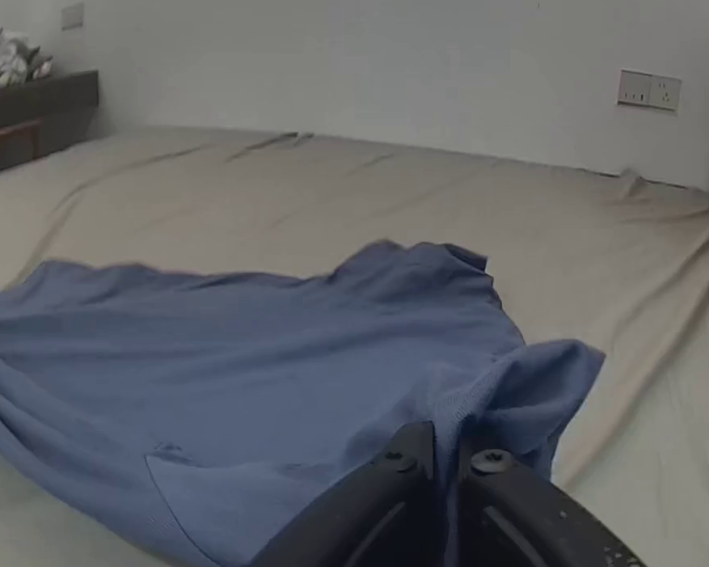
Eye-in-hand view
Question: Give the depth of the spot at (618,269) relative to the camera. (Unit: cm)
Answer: 60.5

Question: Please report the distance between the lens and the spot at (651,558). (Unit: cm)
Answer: 23.5

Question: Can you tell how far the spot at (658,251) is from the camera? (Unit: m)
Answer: 0.658

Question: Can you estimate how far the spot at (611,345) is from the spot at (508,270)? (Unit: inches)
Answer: 8.1

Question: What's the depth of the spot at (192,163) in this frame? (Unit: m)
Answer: 1.125

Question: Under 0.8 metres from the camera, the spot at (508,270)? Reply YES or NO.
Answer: YES

